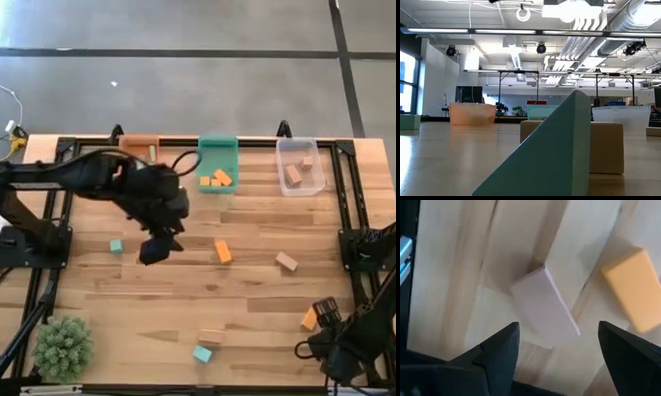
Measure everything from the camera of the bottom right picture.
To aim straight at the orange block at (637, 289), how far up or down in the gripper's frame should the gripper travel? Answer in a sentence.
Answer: The up/down offset of the orange block at (637, 289) from the tool axis, in the gripper's own frame, is 1.6 cm up.
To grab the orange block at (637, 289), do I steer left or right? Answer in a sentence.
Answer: With the gripper as reference, the orange block at (637, 289) sits to the right.
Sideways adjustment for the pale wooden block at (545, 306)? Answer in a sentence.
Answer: The TCP must translate sideways to align with the pale wooden block at (545, 306), by 1.0 cm to the left.
